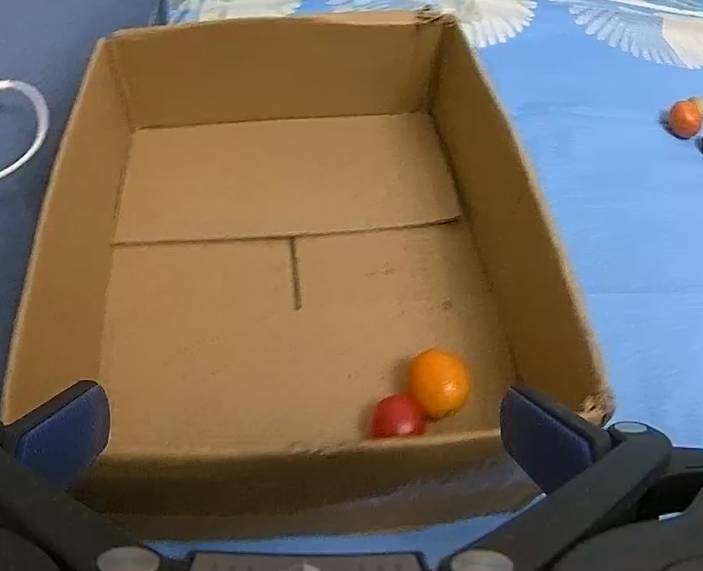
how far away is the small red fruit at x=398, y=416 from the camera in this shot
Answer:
It's about 333 mm away.
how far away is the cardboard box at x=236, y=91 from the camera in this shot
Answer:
It's about 482 mm away.
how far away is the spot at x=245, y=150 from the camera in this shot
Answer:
It's about 490 mm away.
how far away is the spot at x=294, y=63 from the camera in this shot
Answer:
It's about 468 mm away.
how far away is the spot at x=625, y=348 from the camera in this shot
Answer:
It's about 416 mm away.
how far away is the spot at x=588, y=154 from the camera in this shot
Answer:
It's about 537 mm away.
